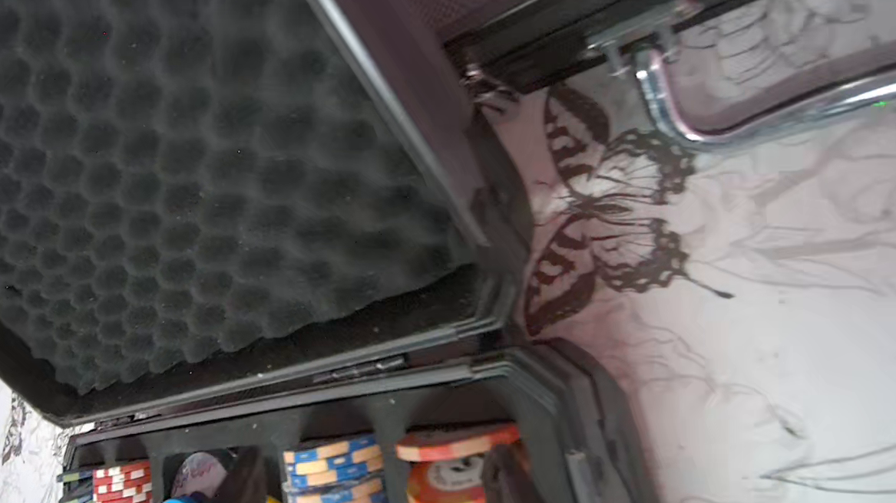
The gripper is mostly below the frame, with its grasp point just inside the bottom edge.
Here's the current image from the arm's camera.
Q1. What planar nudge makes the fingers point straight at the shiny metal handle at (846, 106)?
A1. right: 0.125 m, up: 0.043 m

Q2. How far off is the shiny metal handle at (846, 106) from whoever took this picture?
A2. 0.138 m

